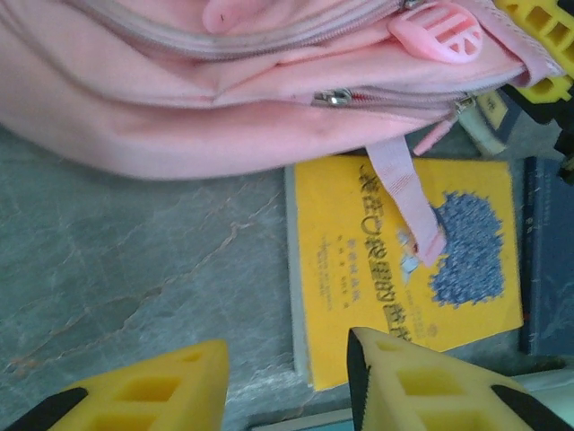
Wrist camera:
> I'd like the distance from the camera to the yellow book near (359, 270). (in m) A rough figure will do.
Roughly 0.23 meters from the viewpoint.
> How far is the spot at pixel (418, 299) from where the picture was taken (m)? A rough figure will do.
Around 0.25 meters.
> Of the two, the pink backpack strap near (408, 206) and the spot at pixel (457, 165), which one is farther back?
The spot at pixel (457, 165) lies farther out.
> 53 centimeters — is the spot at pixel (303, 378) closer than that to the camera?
Yep
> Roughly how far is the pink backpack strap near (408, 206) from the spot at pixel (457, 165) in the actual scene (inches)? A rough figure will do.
Around 3 inches.
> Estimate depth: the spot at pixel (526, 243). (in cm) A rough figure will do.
The camera is 33 centimeters from the spot at pixel (526, 243).
